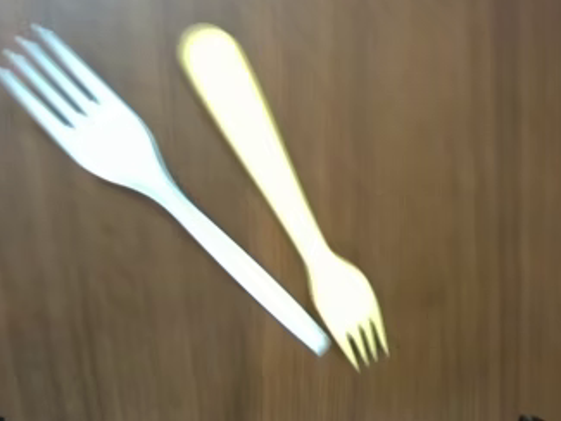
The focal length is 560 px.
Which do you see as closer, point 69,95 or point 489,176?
point 69,95

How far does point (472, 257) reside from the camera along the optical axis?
28.2 centimetres

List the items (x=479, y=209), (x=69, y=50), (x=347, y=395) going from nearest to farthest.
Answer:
(x=69, y=50)
(x=347, y=395)
(x=479, y=209)

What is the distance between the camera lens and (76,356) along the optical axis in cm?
21.3

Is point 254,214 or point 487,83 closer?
point 254,214

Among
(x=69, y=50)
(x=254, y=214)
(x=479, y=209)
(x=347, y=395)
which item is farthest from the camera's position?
(x=479, y=209)

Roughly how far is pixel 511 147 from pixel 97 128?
199 millimetres

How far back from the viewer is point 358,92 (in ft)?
0.822

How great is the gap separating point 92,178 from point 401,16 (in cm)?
15.2

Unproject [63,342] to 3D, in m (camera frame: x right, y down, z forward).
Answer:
(-0.084, 0.051, 0.211)

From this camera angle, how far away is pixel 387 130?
258 millimetres

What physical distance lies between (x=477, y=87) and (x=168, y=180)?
0.156 m

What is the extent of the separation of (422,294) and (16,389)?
0.603 ft

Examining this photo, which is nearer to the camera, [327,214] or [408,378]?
[327,214]

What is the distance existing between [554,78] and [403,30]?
93 mm

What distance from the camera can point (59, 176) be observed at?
0.206m

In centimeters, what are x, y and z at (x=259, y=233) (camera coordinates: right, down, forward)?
(-0.9, 1.0, 23.8)

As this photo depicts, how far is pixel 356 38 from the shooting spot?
24.8cm

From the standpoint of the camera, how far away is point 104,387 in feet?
0.715

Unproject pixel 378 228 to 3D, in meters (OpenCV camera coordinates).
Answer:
(0.045, 0.009, 0.260)

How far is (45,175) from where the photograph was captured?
20.4cm

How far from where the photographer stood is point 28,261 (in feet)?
0.669

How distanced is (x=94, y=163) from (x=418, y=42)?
6.04 inches
